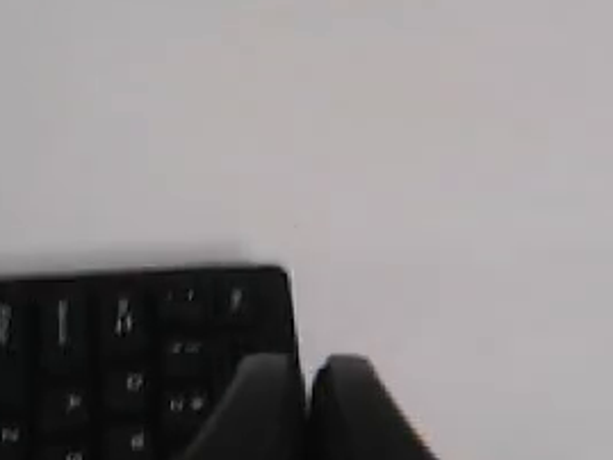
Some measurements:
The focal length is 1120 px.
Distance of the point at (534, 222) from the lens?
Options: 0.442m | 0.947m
0.442m
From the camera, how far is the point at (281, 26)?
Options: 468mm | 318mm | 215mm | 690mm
468mm
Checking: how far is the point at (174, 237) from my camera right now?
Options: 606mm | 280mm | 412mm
412mm
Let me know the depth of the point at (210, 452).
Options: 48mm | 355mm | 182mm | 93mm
93mm
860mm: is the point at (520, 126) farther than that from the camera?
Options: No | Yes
No
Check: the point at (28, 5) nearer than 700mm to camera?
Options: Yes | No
Yes
